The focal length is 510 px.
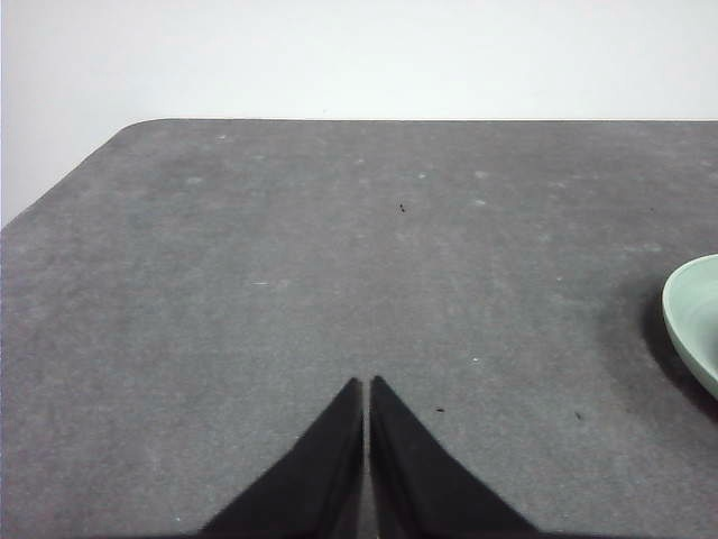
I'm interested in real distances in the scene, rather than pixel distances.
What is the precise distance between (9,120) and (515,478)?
0.761 m

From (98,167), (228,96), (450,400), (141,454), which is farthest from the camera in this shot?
(228,96)

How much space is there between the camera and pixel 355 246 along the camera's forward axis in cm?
41.5

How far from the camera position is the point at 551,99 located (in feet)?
2.270

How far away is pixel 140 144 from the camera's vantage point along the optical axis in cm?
60.6

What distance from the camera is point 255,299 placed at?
0.351 m

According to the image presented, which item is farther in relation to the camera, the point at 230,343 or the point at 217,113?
the point at 217,113

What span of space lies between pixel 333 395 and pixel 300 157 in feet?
1.199

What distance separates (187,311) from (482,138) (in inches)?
17.65

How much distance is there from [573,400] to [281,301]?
19.2 centimetres

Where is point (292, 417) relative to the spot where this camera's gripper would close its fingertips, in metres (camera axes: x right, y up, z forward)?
(-0.040, -0.047, 0.143)

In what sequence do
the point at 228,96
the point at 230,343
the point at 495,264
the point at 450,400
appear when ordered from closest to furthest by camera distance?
the point at 450,400 → the point at 230,343 → the point at 495,264 → the point at 228,96

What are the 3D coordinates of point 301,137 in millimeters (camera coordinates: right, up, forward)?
(-83, 166, 638)

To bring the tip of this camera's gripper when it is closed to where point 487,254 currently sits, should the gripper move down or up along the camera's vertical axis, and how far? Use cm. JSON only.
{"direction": "up", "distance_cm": 4.2}

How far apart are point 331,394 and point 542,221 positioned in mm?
275

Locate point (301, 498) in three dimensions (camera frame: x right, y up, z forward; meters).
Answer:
(-0.010, -0.033, 0.074)

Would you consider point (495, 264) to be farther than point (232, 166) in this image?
No

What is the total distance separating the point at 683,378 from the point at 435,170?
33.0 cm

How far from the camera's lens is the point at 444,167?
0.561 meters

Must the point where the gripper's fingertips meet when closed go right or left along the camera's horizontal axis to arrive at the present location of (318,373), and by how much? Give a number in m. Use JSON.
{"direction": "left", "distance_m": 0.029}

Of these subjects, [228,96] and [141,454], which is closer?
[141,454]

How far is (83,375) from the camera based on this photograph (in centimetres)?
28.8

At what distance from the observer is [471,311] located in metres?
0.344

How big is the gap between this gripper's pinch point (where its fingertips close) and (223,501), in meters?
0.141

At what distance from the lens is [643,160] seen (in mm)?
588

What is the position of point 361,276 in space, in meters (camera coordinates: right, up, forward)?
(-0.004, -0.005, 0.377)

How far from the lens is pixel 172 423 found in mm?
261
